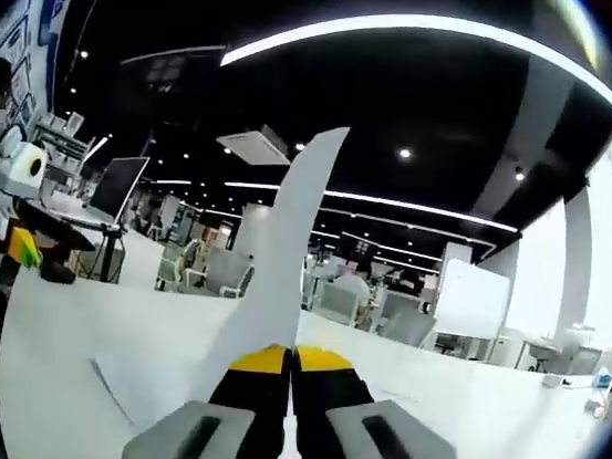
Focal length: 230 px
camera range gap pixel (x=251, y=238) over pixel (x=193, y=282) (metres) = 3.4
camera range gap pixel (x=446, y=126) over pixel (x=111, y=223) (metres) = 1.6
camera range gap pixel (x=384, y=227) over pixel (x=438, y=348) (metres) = 1.8
